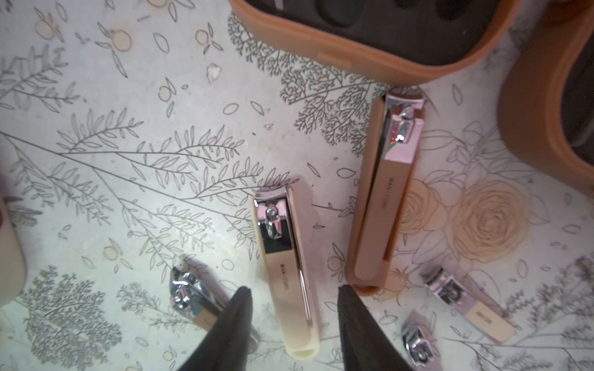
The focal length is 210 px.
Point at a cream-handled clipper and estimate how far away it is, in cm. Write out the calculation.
Location: (277, 226)
Edge pixels: (268, 278), (306, 271)
Span in the image = √((306 − 268)² + (278 − 271)²) = 39 px
Actual span ≈ 1.8 cm
Depth = focal length × actual span / span in the image = 210 × 1.8 / 39 = 9.7 cm
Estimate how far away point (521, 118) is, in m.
0.083
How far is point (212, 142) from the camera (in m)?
0.099
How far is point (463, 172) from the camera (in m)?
0.098
